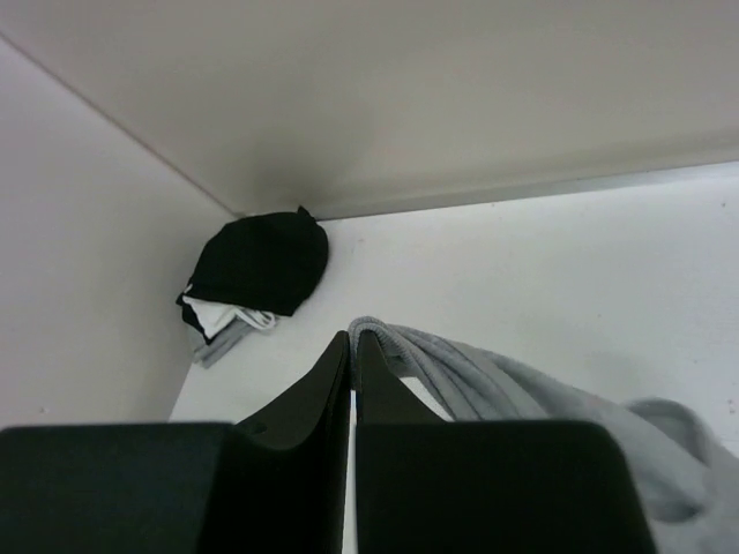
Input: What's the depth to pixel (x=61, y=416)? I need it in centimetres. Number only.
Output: 70.1
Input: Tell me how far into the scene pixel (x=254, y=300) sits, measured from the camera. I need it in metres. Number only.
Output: 0.705
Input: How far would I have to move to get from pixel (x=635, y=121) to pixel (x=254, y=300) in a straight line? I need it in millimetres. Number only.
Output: 550
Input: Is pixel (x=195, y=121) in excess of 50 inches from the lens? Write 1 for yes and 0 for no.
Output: 0
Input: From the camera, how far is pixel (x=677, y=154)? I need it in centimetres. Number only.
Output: 49.3
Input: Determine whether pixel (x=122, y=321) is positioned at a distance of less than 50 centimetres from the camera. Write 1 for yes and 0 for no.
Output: 0
